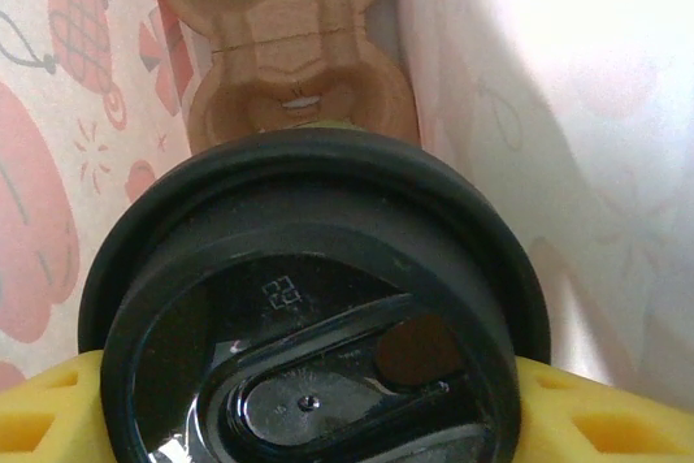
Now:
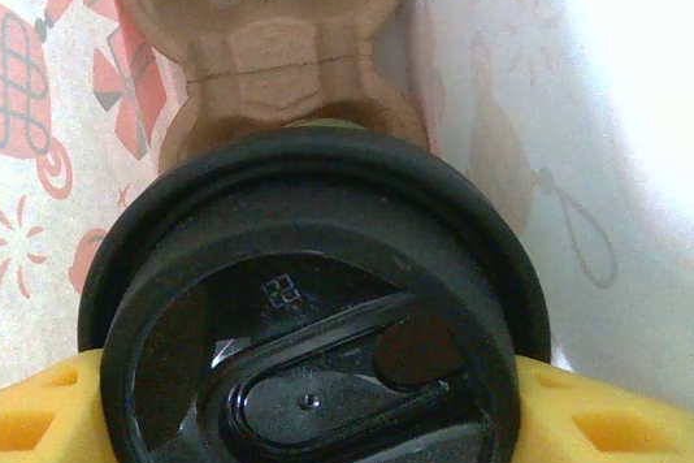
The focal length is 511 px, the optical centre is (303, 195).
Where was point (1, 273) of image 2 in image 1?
[83, 171]
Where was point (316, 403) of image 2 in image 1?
moved
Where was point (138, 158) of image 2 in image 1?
[172, 114]
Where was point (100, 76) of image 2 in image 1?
[144, 43]
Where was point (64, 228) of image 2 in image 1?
[121, 152]
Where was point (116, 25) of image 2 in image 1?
[155, 4]
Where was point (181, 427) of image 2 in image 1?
moved
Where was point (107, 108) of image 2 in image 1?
[149, 69]
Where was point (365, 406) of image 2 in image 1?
moved
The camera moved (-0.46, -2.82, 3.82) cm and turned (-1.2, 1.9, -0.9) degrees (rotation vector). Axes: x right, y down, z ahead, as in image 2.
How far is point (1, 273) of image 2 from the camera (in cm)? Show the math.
Same point in image 1: (83, 171)
Lens distortion: small
Corrected for the turn = (83, 171) rotated by (1.2, -1.9, 0.9) degrees = (63, 156)
Shift in y = 156 − 273 = -117 px
Pixels from centre = 156 − 195 = -39 px
Depth = (focal length × move down − pixels from centre × move ahead) / shift = (511 × (-2.82) − (-39) × 3.82) / (-117) = (-1441.02 − (-148.98)) / (-117) = -1292.04 / (-117) = 11.0 cm
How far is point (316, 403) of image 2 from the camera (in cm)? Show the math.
Same point in image 1: it moved, so can't triangulate
Depth ≈ 8.5 cm
